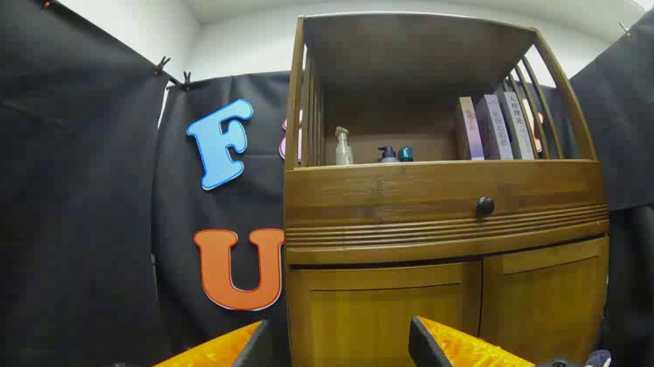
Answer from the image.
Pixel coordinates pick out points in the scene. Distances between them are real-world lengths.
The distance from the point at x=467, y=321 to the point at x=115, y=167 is 91.9 cm.
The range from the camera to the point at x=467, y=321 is 32.0 cm.
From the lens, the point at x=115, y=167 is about 64.3 cm away.
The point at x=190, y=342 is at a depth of 72.7 cm.
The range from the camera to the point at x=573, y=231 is 31.5 cm.
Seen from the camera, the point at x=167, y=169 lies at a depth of 82.8 cm.
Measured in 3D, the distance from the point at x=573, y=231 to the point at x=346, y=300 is 38.1 cm.
